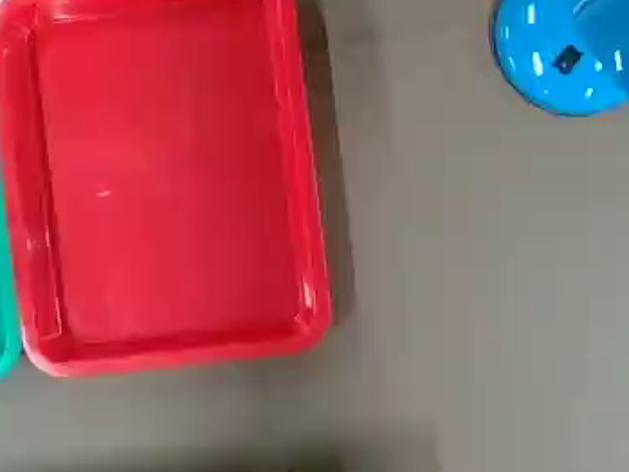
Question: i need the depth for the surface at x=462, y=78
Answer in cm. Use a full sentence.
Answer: Looking through the camera, the surface at x=462, y=78 is about 60.5 centimetres away.

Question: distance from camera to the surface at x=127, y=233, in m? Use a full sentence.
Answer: In this image, the depth of the surface at x=127, y=233 is roughly 0.604 metres.

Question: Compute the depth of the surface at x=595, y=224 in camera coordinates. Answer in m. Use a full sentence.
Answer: The camera is separated from the surface at x=595, y=224 by 0.604 metres.

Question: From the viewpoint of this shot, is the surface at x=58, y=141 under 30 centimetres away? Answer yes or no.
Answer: no

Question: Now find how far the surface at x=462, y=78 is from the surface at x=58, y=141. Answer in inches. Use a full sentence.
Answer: Between the surface at x=58, y=141 and the surface at x=462, y=78, the distance is 14.0 inches.

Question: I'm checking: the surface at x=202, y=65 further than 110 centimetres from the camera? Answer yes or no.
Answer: no

